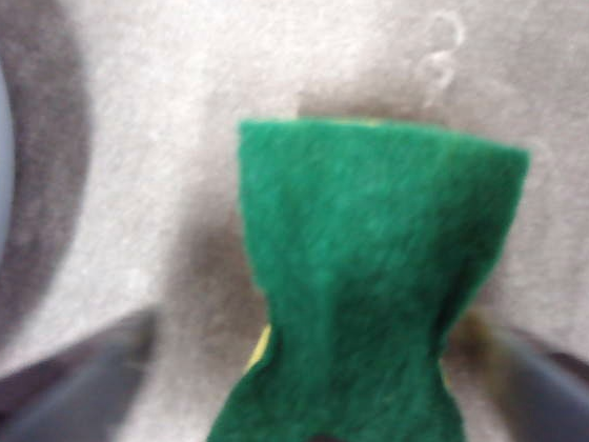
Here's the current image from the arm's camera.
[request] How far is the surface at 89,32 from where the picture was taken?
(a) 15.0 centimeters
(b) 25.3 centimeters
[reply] (a)
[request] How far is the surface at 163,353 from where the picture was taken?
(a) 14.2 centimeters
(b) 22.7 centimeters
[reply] (a)
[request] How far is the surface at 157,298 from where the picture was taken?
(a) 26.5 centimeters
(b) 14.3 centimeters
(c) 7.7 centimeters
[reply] (b)
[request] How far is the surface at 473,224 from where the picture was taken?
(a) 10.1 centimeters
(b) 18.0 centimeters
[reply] (a)
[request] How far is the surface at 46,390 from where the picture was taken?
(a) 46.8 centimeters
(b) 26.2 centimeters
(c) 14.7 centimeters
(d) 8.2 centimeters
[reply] (d)
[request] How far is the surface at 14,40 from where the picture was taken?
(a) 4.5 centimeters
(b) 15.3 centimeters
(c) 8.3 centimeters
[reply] (b)
